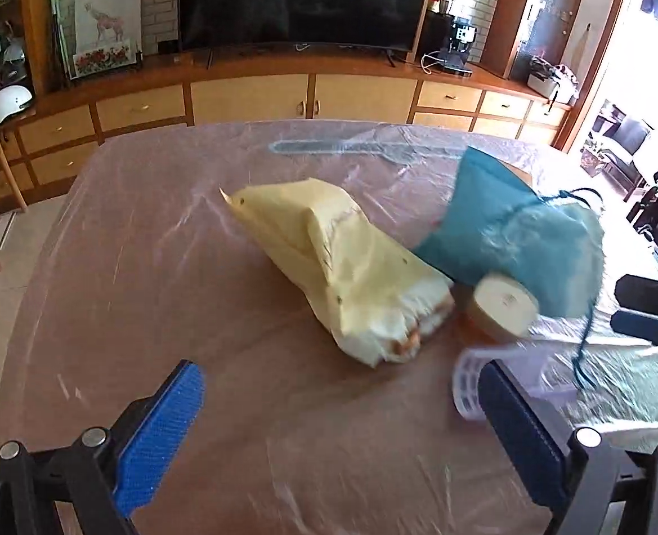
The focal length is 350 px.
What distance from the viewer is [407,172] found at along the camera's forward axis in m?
0.330

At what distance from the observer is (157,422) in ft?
0.251

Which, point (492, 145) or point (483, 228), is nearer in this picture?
point (483, 228)

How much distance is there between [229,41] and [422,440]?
174.2 cm

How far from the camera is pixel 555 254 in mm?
195

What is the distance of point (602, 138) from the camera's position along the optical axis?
213.9cm

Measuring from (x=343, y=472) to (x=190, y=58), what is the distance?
181.0 centimetres

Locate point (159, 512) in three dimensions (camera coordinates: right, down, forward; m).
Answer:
(-0.084, 0.119, 0.123)

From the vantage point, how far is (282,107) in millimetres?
1510

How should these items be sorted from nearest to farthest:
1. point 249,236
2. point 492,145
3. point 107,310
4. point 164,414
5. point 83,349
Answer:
point 164,414 < point 83,349 < point 107,310 < point 249,236 < point 492,145

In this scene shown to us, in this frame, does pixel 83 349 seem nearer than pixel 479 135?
Yes

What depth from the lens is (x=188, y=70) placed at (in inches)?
50.77

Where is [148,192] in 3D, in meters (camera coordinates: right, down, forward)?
(-0.159, -0.067, 0.270)

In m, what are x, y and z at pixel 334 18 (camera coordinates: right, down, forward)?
(0.020, -1.225, 1.382)

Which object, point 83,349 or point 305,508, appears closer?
point 305,508

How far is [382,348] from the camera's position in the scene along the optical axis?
6.42 inches

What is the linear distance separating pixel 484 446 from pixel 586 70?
8.996 ft

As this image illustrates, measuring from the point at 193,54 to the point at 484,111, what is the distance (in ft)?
5.545

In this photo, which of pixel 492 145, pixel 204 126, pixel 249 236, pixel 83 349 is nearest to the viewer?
pixel 83 349

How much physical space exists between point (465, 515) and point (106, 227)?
319 millimetres

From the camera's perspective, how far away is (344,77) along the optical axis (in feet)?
4.822

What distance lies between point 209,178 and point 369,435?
0.799ft

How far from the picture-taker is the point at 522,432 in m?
0.075
